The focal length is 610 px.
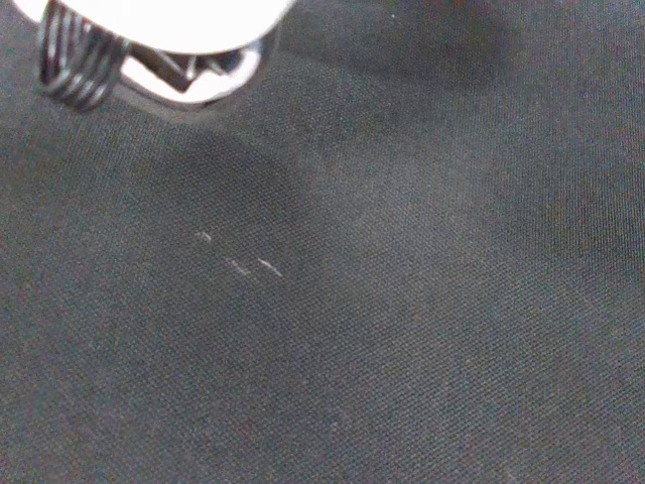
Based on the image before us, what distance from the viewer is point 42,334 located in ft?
0.379

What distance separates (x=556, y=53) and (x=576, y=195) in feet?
0.134

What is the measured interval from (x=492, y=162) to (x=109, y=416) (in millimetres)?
99

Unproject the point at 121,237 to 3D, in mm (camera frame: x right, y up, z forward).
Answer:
(-41, 1, 125)

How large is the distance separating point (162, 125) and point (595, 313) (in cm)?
10.3

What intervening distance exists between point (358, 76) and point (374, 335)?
6.4cm

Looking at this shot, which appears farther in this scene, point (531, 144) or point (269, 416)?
point (531, 144)

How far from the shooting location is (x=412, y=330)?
5.03 inches

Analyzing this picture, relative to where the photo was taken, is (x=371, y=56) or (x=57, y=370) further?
(x=371, y=56)

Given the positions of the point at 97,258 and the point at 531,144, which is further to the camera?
the point at 531,144

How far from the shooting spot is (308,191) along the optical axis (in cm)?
13.6

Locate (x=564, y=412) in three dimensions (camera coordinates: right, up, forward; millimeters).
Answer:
(49, -35, 127)

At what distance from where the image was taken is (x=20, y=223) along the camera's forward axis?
12.2 centimetres

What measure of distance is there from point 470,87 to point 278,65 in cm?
4.8

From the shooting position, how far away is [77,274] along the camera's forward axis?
12.1cm

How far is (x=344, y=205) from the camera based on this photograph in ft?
0.446

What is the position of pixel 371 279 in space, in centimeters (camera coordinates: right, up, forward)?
(1.0, -0.8, 13.0)

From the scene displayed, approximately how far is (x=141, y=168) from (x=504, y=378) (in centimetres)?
8.7

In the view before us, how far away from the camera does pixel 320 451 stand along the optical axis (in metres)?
0.116

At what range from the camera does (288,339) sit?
0.123 metres

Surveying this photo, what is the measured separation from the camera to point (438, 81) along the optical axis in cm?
15.2
